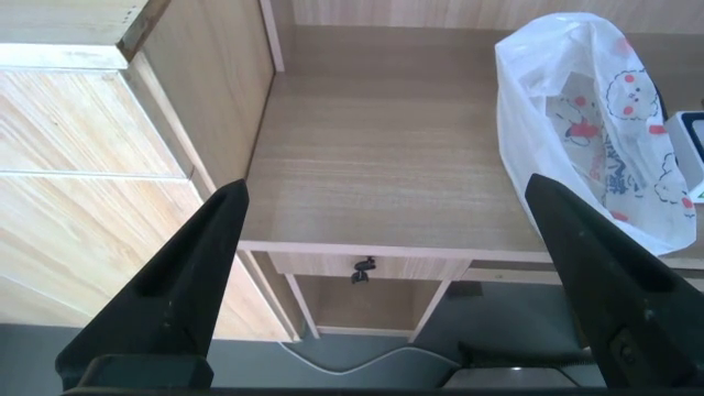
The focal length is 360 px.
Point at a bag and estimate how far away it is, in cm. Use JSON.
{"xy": [583, 135], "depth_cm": 52.2}
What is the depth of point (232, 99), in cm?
43.1
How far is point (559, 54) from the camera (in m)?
0.513
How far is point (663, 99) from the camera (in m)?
0.574
